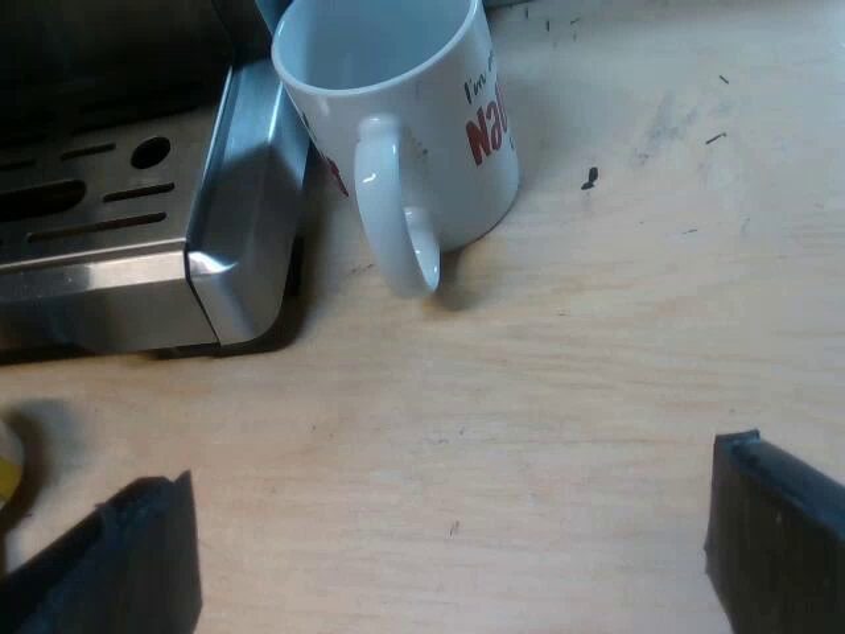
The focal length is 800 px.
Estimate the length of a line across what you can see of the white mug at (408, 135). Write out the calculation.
Real size ≈ 7.6 cm
Endpoints: (322, 155), (506, 113)
Apparent size = sqrt((506 - 322)^2 + (155 - 113)^2) = 189 px
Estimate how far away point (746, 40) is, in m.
0.38
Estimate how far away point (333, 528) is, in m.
0.30
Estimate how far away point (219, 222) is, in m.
0.33
